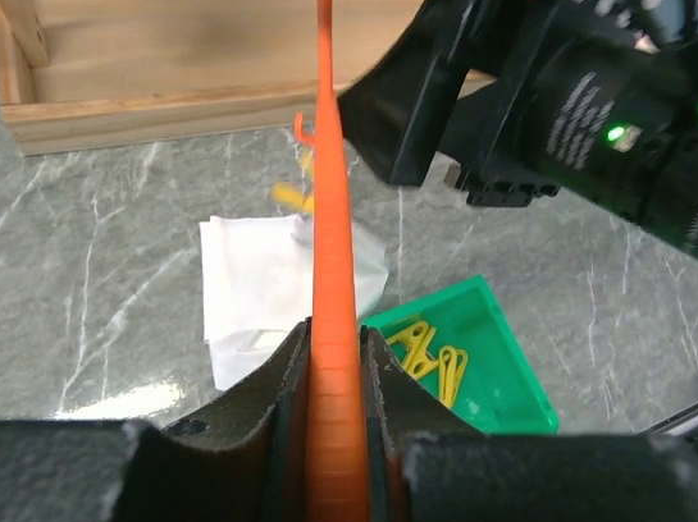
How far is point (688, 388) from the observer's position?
1.774 ft

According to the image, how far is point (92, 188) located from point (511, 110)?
0.413m

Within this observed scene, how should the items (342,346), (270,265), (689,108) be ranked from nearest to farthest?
1. (342,346)
2. (689,108)
3. (270,265)

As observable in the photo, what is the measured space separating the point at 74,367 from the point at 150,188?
0.580 feet

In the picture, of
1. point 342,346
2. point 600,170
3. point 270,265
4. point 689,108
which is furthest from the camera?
point 270,265

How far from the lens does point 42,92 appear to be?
0.491 metres

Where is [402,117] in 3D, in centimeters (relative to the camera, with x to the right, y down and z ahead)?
(2.3, -6.1, 21.4)

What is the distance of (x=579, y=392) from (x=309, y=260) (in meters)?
0.310

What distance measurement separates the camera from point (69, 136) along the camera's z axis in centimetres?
46.1

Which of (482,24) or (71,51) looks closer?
(482,24)

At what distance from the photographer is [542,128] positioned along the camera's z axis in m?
0.188

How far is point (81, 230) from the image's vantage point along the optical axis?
45.4 centimetres

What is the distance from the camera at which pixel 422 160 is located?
209 mm

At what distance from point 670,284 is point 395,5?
48.8 centimetres

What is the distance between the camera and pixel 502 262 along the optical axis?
545mm

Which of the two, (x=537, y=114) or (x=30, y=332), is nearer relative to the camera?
(x=537, y=114)

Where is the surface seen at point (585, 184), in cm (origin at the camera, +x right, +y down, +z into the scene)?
(8.8, -2.8, 18.5)

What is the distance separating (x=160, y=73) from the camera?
53.1 centimetres

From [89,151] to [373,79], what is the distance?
36.3cm

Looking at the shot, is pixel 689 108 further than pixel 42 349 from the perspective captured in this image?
No

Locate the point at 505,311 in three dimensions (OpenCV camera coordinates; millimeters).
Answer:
(165, 53, 523)

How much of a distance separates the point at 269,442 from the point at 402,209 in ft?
1.566

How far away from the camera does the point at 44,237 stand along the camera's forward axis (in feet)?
1.460
